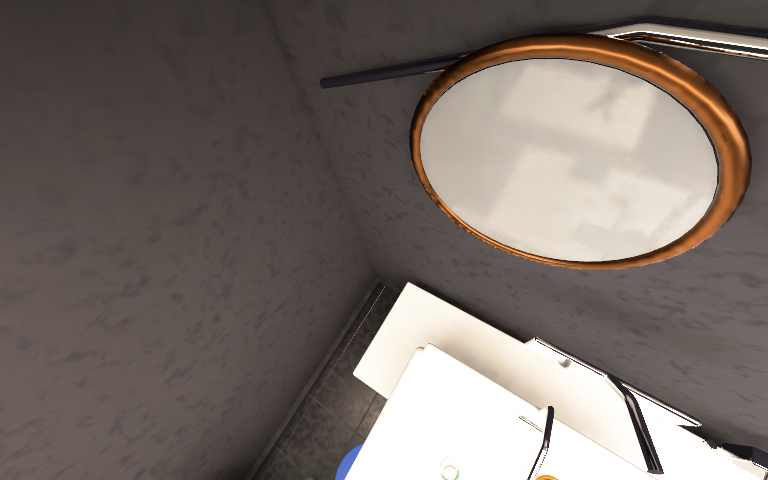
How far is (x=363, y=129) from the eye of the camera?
106.8 cm

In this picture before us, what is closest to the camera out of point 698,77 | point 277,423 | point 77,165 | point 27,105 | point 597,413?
point 698,77

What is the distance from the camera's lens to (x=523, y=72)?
56.4 centimetres

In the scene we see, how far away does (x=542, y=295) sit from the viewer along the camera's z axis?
1332 millimetres

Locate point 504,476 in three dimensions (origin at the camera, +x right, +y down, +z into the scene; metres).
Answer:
(0.509, 1.000, 1.252)

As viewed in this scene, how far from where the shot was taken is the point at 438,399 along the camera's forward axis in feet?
4.654

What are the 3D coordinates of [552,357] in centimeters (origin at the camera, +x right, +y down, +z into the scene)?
(55.8, 38.9, 98.1)

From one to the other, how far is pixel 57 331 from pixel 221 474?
5.098 ft

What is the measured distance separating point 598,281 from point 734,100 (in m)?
0.695

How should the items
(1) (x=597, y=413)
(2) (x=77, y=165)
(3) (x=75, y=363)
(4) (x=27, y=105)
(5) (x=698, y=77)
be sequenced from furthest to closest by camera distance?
(1) (x=597, y=413)
(3) (x=75, y=363)
(2) (x=77, y=165)
(4) (x=27, y=105)
(5) (x=698, y=77)

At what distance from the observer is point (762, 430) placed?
1.237 meters

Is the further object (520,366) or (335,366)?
(335,366)

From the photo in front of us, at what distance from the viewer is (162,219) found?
2.796 feet

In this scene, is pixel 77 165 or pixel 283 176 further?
pixel 283 176

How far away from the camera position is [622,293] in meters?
1.017

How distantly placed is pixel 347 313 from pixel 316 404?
717 millimetres

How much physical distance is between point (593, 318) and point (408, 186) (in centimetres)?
96.1

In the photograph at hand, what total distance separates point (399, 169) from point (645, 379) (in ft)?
5.167

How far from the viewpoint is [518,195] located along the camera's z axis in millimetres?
832

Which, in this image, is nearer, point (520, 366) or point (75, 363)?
point (75, 363)

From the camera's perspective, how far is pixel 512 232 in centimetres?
98.5

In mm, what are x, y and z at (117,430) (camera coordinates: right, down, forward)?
(-918, 656, 1020)

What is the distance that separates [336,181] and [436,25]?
95.6 centimetres
